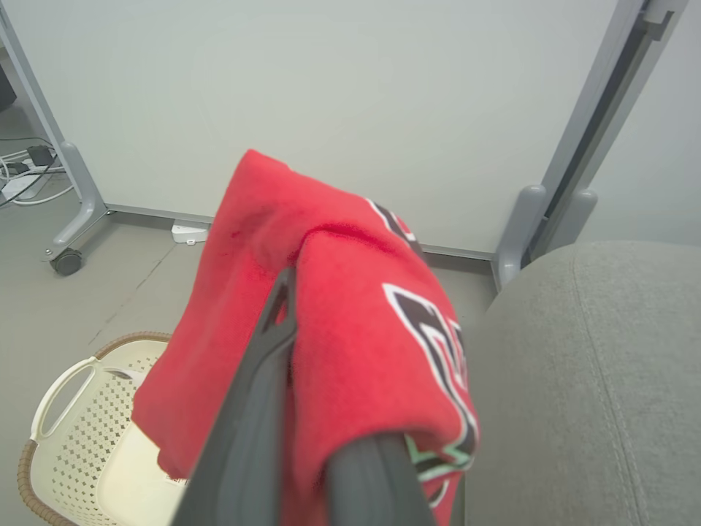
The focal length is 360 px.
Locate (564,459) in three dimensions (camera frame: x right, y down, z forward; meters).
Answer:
(0.144, 0.134, 0.254)

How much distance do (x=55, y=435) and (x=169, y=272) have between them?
43.1cm

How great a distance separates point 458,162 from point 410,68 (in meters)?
0.176

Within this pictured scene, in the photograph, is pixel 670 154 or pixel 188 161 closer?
pixel 670 154

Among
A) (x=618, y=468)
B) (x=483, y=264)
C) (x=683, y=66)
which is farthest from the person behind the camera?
(x=483, y=264)

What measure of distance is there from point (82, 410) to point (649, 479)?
57.0cm

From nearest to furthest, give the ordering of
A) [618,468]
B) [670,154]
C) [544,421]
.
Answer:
[618,468] < [544,421] < [670,154]

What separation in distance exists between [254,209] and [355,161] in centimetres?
57.3

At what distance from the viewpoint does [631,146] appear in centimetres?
56.8

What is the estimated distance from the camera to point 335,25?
506mm

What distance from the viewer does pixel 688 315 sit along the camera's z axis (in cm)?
28.8

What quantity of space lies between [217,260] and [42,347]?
755mm

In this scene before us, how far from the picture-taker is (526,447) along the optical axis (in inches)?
11.46

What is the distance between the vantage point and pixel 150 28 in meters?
0.532

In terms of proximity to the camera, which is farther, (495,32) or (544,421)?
(495,32)

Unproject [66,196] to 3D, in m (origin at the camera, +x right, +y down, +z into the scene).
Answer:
(-0.860, -0.203, 0.969)

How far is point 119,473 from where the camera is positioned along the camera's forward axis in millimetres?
466

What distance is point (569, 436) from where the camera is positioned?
10.22 inches

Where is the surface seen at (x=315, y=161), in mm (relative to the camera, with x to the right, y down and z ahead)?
(-67, -190, 660)

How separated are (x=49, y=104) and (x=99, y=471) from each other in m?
0.710

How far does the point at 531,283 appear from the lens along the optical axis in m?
0.391

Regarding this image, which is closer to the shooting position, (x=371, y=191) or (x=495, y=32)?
(x=495, y=32)

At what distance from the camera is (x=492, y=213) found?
684 mm
